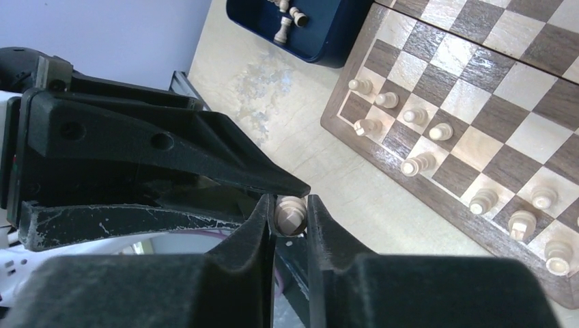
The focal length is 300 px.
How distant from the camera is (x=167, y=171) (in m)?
0.166

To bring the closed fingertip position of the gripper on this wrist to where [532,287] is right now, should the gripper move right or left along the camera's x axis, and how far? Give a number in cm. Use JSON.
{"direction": "right", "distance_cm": 2.7}

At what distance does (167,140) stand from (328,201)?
0.965 ft

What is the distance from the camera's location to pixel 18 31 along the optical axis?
1.349ft

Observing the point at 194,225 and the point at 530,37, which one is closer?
the point at 194,225

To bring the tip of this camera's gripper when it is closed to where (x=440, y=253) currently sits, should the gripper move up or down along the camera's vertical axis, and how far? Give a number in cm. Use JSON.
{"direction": "down", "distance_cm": 7.5}

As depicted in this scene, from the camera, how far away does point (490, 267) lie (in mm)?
33

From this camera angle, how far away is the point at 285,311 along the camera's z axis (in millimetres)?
484

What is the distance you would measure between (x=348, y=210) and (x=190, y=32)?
0.456 meters

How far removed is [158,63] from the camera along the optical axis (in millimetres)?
579

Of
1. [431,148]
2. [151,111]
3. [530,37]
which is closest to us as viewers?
[151,111]

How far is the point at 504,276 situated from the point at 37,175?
0.512 feet

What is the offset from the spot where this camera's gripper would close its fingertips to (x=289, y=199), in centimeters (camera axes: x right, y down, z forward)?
(-0.1, -0.1, -1.6)

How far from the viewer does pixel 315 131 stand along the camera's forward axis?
1.322 feet

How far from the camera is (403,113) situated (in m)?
0.296

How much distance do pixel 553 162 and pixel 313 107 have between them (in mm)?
260

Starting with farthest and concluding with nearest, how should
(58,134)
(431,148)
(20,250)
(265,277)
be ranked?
1. (20,250)
2. (431,148)
3. (58,134)
4. (265,277)

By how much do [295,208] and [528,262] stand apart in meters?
0.234

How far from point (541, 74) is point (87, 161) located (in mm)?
304

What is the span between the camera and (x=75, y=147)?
0.376 ft

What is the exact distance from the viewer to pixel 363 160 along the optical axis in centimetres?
36.1

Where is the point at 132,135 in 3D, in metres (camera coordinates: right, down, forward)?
(-0.069, -0.014, 0.126)

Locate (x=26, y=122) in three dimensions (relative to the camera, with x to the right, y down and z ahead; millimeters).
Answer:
(-103, -18, 112)

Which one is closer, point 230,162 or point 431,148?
point 230,162

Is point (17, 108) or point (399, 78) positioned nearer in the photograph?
point (17, 108)

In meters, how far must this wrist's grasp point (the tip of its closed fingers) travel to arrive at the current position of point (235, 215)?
0.033

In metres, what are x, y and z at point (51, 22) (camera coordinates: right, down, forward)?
(-0.354, -0.213, 0.427)
